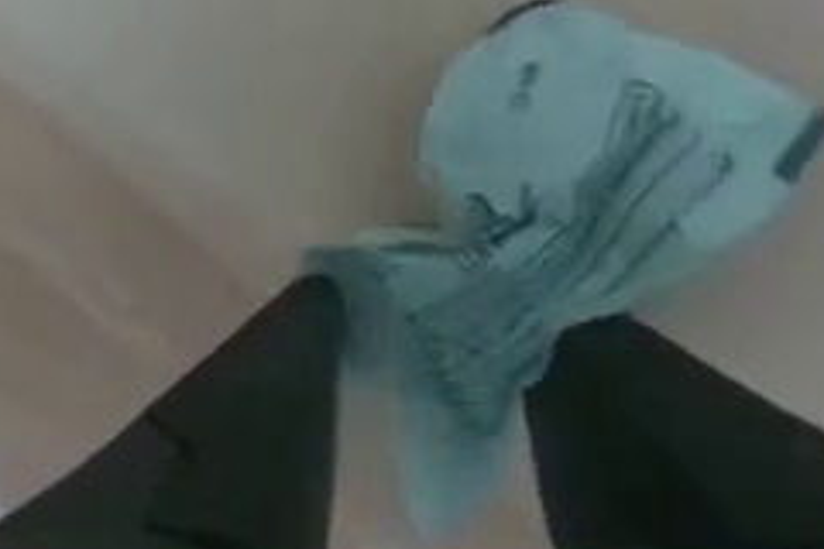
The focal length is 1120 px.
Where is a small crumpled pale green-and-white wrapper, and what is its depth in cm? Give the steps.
Location: (578, 204)
Opposite edges: (427, 109), (619, 310)
Span in the image = √((619 − 427)² + (310 − 109)²) = 278 px
Physical span ≈ 2.3 cm
Distance = focal length × physical span / span in the image = 1120 × 2.3 / 278 = 9.3 cm
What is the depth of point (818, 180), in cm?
9.9
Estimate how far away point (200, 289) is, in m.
0.11
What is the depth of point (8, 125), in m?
0.10
